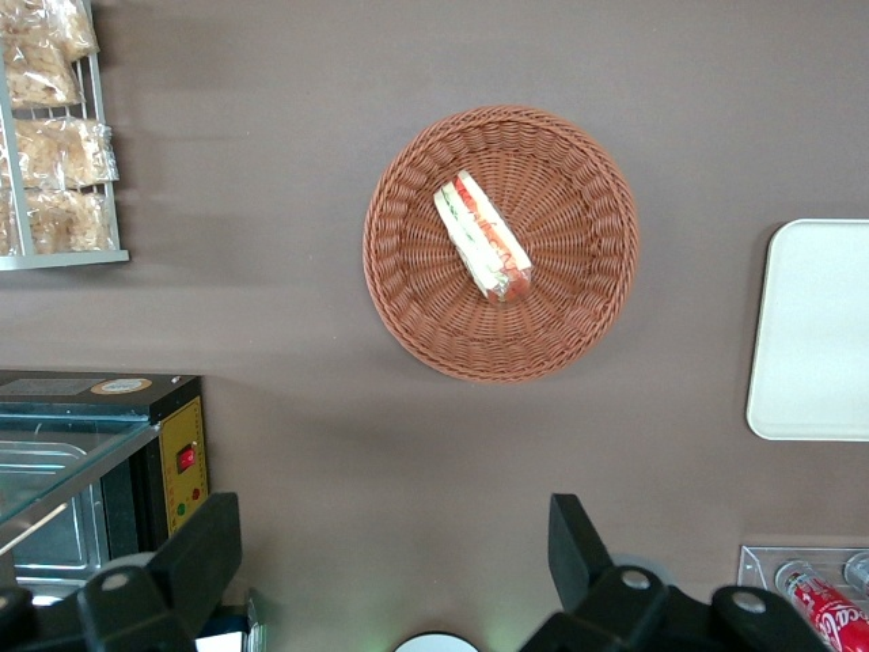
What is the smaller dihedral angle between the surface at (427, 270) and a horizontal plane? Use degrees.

0

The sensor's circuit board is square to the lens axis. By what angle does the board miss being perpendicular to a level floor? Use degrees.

79

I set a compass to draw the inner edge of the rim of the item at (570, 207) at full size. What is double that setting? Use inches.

10.8

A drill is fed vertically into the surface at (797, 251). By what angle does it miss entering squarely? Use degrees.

0

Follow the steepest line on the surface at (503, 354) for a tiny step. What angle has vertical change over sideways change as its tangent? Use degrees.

47

